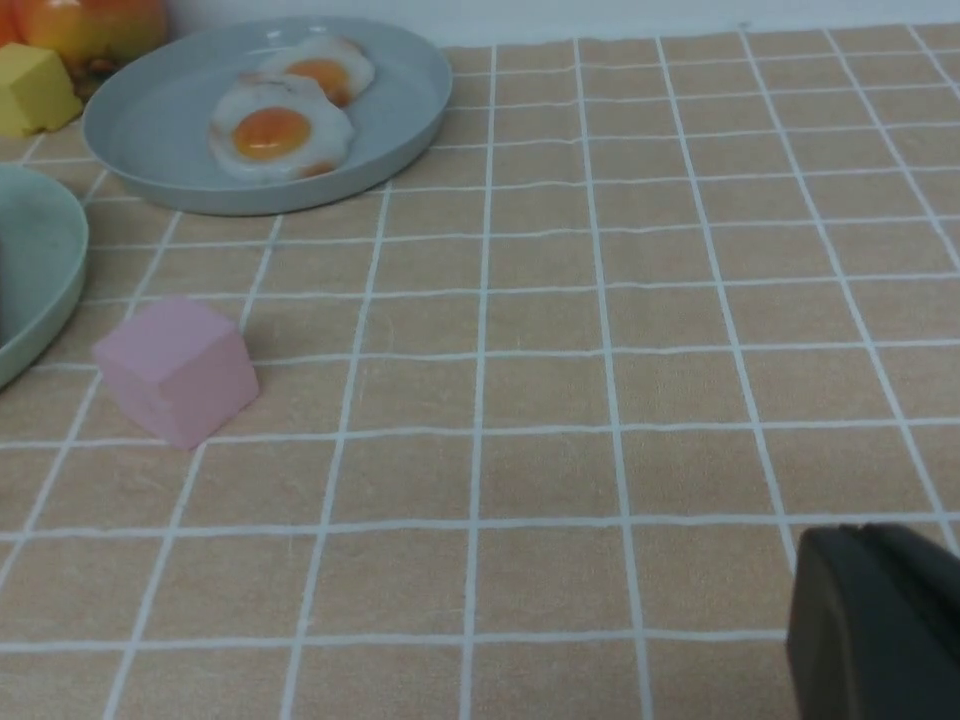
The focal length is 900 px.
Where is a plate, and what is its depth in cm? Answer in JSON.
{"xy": [146, 118], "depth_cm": 48.1}
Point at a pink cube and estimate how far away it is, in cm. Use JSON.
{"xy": [173, 358], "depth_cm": 29.8}
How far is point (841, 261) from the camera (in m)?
0.37
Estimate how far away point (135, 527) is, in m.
0.29
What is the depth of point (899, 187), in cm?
40.9
